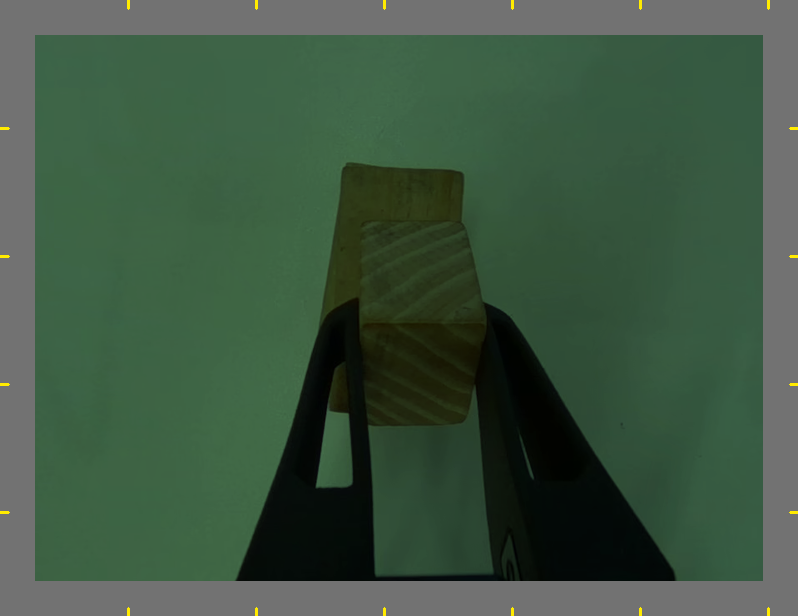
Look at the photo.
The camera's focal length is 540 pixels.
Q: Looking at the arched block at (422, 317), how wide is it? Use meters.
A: 0.024m
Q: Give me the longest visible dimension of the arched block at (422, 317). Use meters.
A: 0.046m
